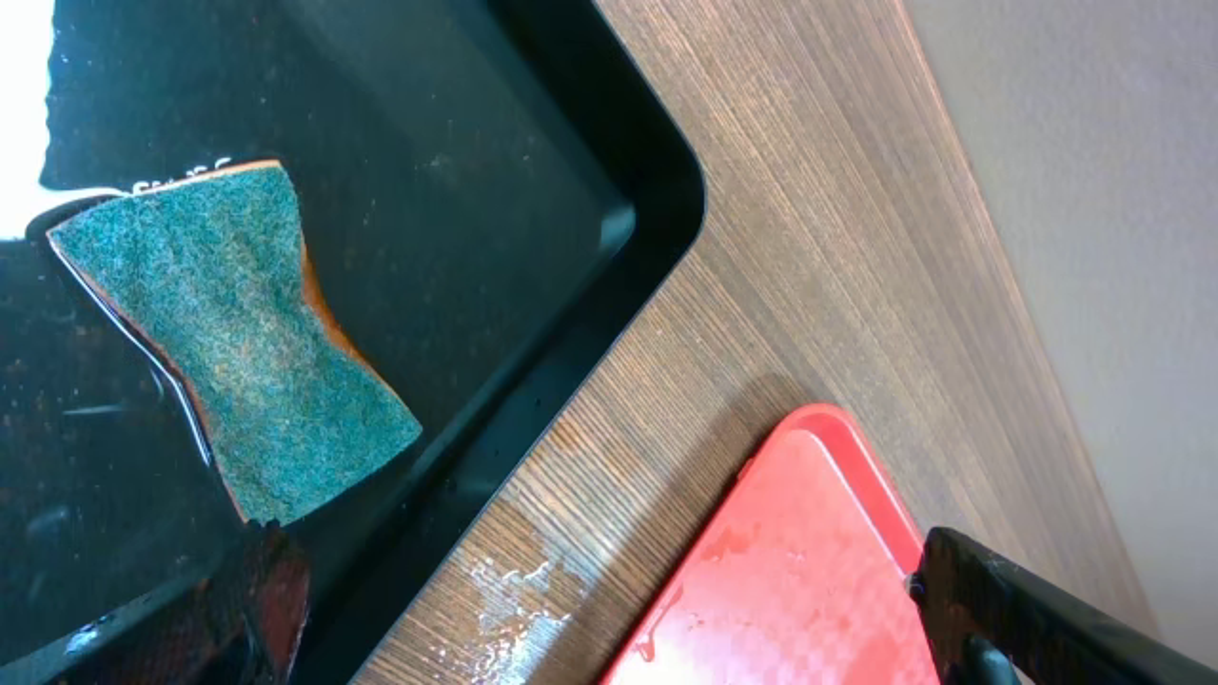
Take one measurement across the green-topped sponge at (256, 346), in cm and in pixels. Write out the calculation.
Real span: about 8.7 cm
Edge pixels: (156, 189), (346, 487)
Apparent span = sqrt((346 - 156)^2 + (487 - 189)^2) = 353 px
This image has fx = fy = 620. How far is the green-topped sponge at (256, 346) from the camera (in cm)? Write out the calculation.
Distance from the camera = focal length * real span / apparent span = 620 * 8.7 / 353 = 15.3 cm
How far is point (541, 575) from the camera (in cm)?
24.1
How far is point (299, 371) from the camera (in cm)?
16.3
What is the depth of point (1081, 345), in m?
0.49
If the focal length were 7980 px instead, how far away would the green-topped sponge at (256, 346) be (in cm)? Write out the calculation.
Distance from the camera = focal length * real span / apparent span = 7980 * 8.7 / 353 = 196.7 cm
